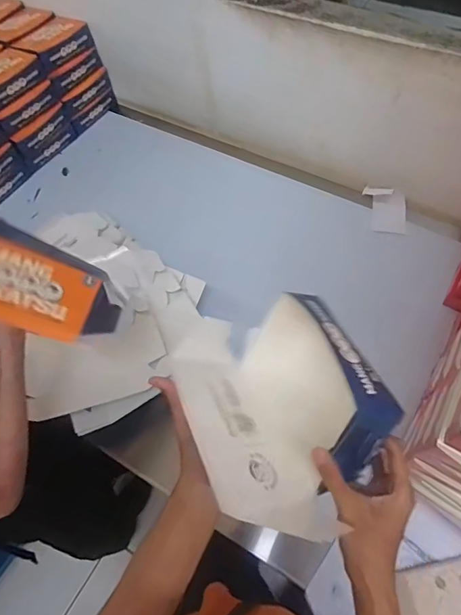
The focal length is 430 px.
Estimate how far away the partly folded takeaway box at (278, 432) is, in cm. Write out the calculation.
Edges: (264, 317), (343, 533)
Real span ≈ 24.8 cm
Span in the image = sqrt((343 - 264)^2 + (533 - 317)^2) = 230 px
Depth = focal length * real span / span in the image = 430 * 24.8 / 230 = 46.4 cm
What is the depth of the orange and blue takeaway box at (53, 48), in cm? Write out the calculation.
Edges: (13, 47), (94, 43)
Real span ≈ 22.2 cm
Span in the image = sqrt((94 - 13)^2 + (47 - 43)^2) = 81 px
Depth = focal length * real span / span in the image = 430 * 22.2 / 81 = 117.9 cm
